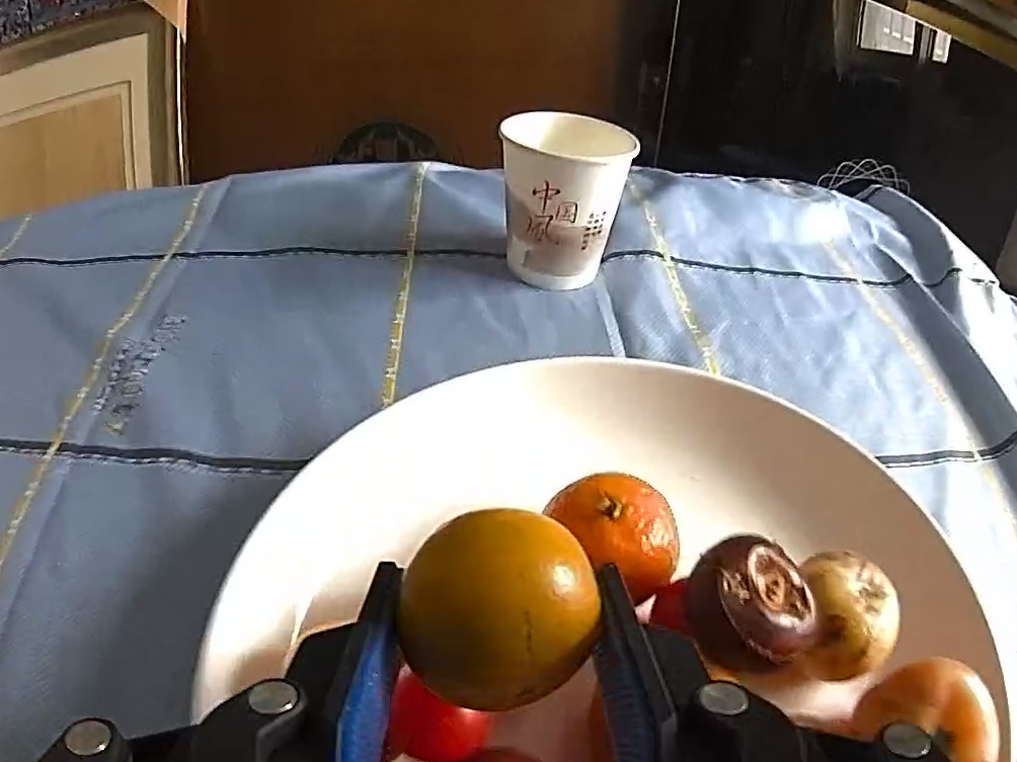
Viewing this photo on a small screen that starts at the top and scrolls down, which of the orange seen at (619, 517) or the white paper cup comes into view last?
The orange.
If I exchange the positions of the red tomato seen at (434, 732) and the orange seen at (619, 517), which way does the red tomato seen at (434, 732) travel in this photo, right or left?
Right.
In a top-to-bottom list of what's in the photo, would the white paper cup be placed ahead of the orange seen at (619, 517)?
Yes.
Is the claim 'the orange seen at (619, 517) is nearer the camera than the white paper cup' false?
No.
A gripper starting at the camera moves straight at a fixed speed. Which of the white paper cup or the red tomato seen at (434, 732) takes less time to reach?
The red tomato.
